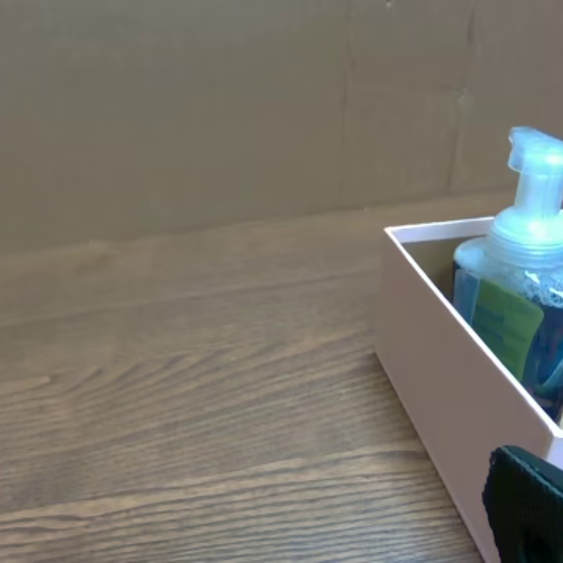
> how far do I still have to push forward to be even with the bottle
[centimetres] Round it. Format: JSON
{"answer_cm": 17}
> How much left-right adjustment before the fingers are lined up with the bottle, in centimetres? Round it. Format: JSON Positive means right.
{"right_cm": 15}
